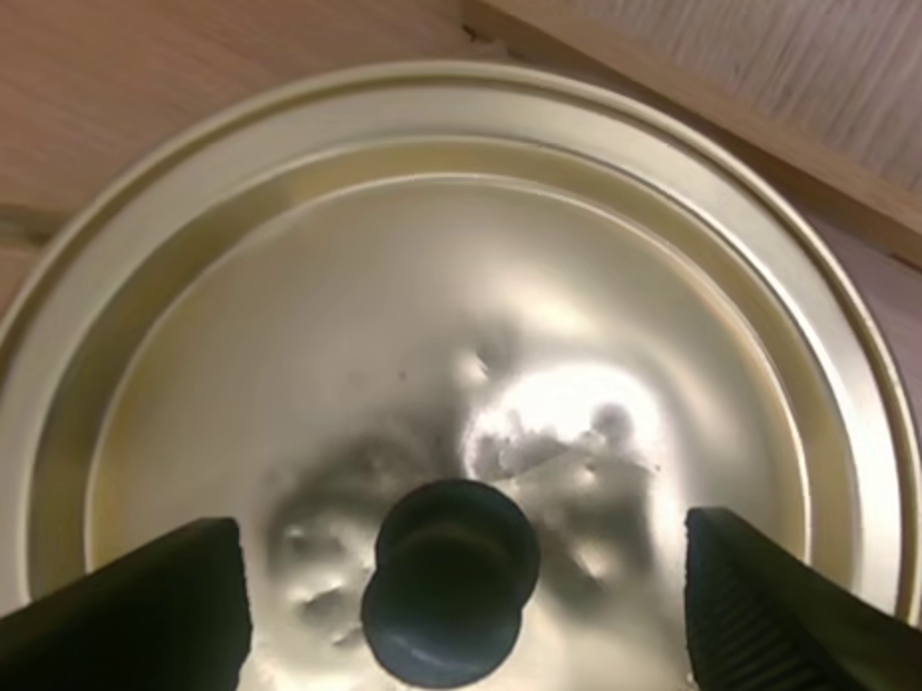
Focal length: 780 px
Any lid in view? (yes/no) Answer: yes
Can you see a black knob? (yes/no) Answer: yes
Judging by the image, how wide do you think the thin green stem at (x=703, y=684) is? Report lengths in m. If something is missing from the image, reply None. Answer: None
